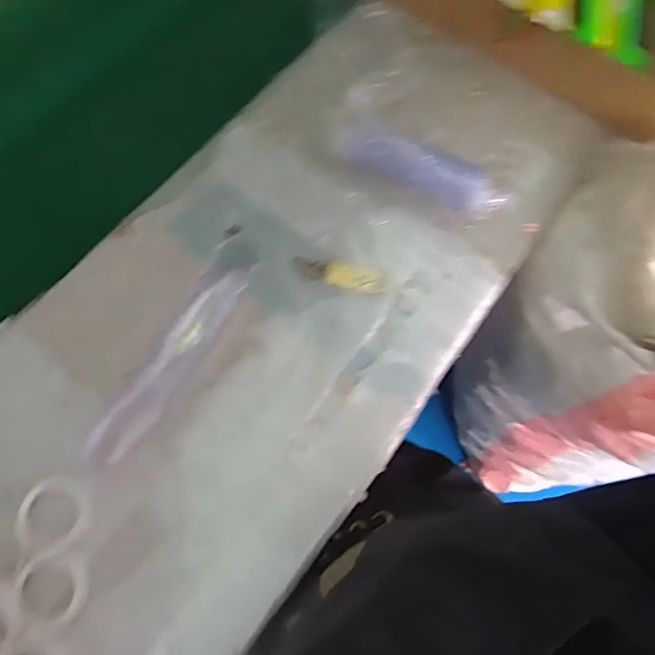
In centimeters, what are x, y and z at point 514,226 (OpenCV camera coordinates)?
(18.7, -10.3, 50.4)

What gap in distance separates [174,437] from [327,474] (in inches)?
5.27

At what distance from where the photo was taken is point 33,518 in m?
0.396

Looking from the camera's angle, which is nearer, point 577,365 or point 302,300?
point 302,300

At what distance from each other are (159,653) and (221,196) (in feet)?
1.269

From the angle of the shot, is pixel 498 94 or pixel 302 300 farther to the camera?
pixel 498 94

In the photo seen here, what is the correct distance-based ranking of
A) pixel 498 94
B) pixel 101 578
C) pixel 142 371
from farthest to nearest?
pixel 498 94 → pixel 142 371 → pixel 101 578

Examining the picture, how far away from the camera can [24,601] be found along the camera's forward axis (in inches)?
14.65

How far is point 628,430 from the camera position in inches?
19.91

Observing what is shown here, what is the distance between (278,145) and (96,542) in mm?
387

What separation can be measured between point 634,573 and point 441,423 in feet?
2.958

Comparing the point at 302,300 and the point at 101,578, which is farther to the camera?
the point at 302,300

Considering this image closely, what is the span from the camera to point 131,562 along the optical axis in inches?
15.76

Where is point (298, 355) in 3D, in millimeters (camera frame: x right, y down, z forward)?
(-26, 24, 455)

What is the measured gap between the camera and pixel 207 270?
0.477 metres

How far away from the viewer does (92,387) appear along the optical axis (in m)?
0.439

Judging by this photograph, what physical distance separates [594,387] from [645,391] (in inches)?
1.69

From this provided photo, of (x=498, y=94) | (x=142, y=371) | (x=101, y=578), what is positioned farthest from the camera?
(x=498, y=94)

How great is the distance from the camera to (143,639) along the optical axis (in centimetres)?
38.6

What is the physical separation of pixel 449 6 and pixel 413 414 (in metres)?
0.465

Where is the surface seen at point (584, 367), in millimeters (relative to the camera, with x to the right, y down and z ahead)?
(261, 39, 523)

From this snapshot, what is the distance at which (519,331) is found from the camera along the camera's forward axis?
1.931 feet

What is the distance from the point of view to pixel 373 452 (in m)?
0.433
